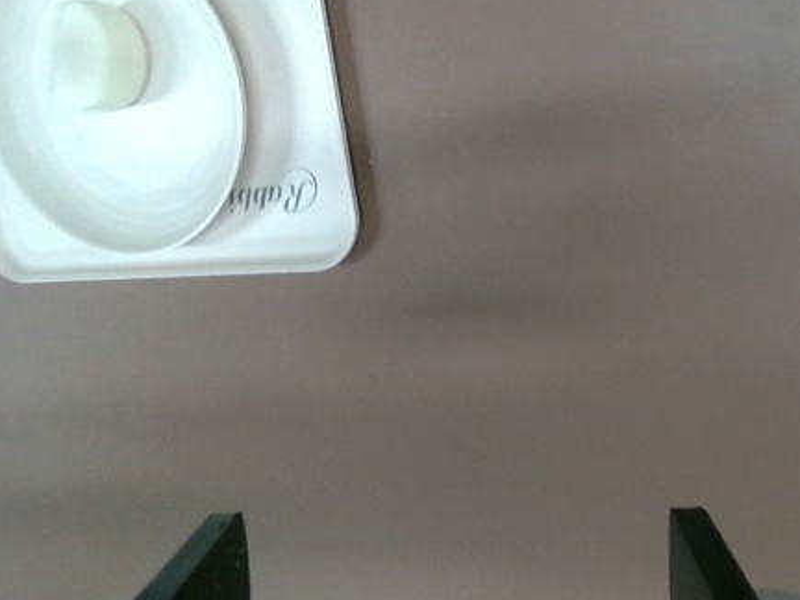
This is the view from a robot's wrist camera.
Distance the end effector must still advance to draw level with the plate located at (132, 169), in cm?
31.7
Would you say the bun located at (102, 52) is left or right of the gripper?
left
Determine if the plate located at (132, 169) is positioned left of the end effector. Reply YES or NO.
YES.
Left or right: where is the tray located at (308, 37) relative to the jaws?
left
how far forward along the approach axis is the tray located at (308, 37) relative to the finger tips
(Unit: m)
0.267
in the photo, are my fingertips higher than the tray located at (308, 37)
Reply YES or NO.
NO.
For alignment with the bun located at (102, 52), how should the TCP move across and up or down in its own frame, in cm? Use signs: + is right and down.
[-21.8, -15.0]
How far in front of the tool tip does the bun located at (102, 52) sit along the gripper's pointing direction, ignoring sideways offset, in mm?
265
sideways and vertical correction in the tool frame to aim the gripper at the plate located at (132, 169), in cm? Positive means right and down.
[-23.1, -8.5]
